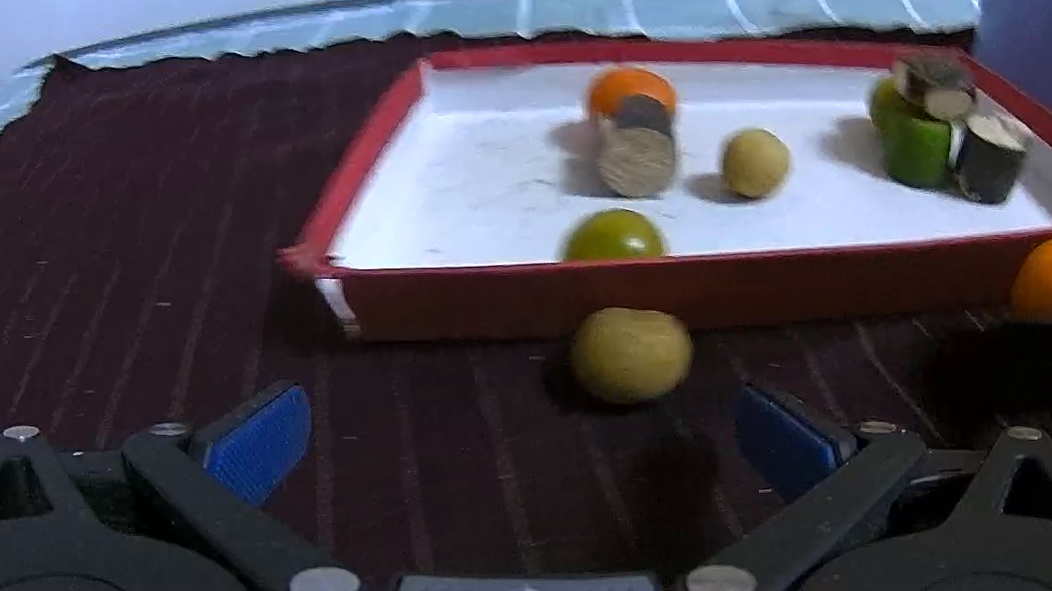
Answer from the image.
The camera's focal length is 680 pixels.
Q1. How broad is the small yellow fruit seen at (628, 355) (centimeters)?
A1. 3.3 cm

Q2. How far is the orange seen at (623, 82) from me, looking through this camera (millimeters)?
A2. 301 mm

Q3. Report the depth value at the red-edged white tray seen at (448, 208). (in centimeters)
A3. 28.1 cm

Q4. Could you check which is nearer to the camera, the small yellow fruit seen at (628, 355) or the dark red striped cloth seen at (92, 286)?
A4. the small yellow fruit

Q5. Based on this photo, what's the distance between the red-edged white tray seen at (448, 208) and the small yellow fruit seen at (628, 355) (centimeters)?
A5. 12.7 cm

